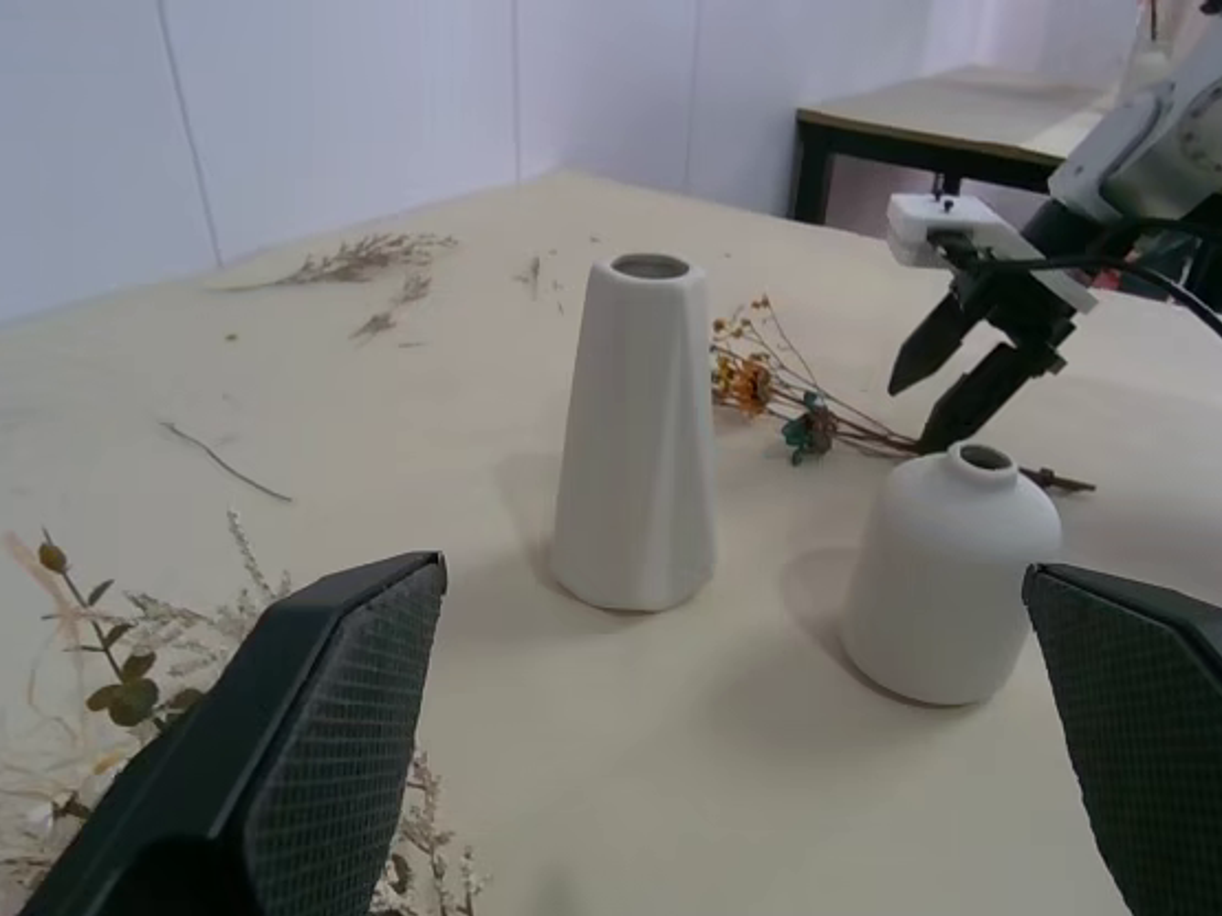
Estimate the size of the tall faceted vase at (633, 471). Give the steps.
Real size ≈ 14.3 cm
Edge pixels: (633, 256), (633, 608)
Size in the image = 608 − 256 = 352 px
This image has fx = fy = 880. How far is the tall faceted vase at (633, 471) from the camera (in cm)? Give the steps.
Depth = focal length × real size / size in the image = 880 × 14.3 / 352 = 35.8 cm
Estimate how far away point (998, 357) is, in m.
0.46
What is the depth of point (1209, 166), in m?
0.38
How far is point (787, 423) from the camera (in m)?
0.54
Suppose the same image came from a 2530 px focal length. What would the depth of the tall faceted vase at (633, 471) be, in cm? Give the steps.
Depth = focal length × real size / size in the image = 2530 × 14.3 / 352 = 102.8 cm
